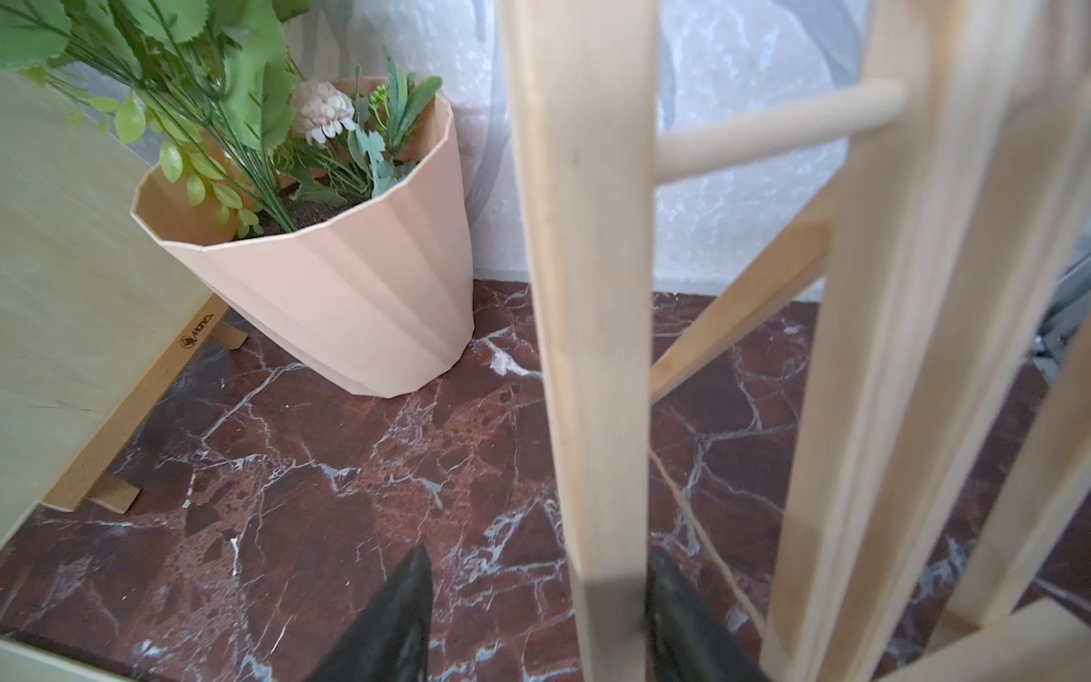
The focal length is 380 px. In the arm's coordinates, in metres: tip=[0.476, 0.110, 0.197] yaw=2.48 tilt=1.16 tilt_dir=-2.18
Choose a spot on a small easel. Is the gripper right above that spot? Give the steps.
Small easel: pixel (85, 481)
Where the gripper would land: (567, 634)
Gap right in the image: about -0.343 m
Gap up in the image: about 0.080 m
Image right, in the arm's axes = (cos(yaw), sin(yaw)) = (cos(2.48), sin(2.48)) = (-0.789, 0.614)
Image up, in the arm's axes = (-sin(yaw), cos(yaw)) = (-0.614, -0.789)
Move = gap right * image right + gap up * image up = -0.343 * (-0.789, 0.614) + 0.080 * (-0.614, -0.789) = (0.222, -0.274) m
Target = tip + move = (0.476, 0.110) + (0.222, -0.274) = (0.698, -0.164) m
Length of the move = sqrt(0.222^2 + (-0.274)^2) = 0.353 m
Lined up (within 0.02 m)? 0.353 >= 0.02, so no
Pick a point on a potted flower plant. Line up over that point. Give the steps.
Potted flower plant: pixel (301, 192)
Where the gripper would land: (567, 634)
Gap right in the image: about -0.165 m
Gap up in the image: about 0.222 m
Image right, in the arm's axes = (cos(yaw), sin(yaw)) = (cos(2.48), sin(2.48)) = (-0.789, 0.614)
Image up, in the arm's axes = (-sin(yaw), cos(yaw)) = (-0.614, -0.789)
Move = gap right * image right + gap up * image up = -0.165 * (-0.789, 0.614) + 0.222 * (-0.614, -0.789) = (-0.006, -0.276) m
Target = tip + move = (0.476, 0.110) + (-0.006, -0.276) = (0.470, -0.166) m
Length of the move = sqrt((-0.006)^2 + (-0.276)^2) = 0.276 m
Lined up already (within 0.02 m)? 0.276 >= 0.02, so no
